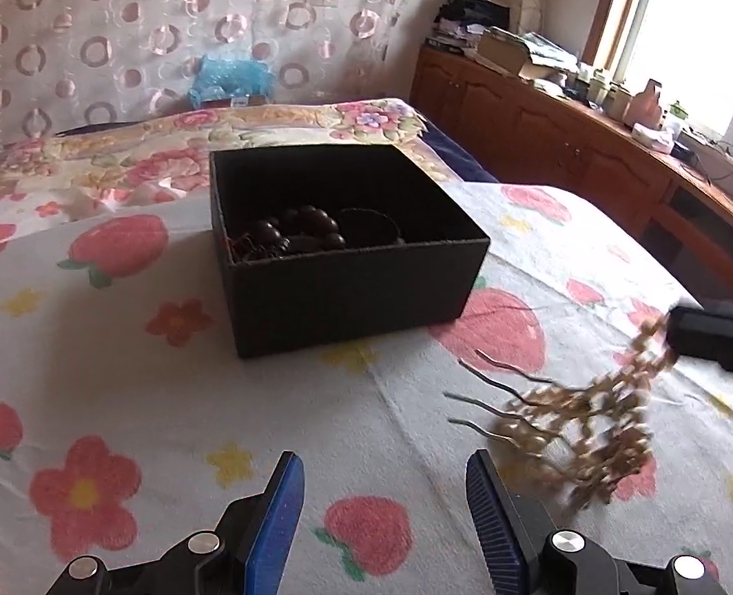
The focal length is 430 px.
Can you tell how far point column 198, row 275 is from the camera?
23.9 cm

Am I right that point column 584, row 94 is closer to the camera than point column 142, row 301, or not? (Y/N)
N

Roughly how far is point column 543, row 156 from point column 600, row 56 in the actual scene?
71.1 cm

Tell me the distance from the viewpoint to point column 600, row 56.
152.3 cm

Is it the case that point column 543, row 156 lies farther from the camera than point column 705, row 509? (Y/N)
Y

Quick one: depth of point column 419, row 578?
12.9 cm

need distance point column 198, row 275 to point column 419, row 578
20.0 cm

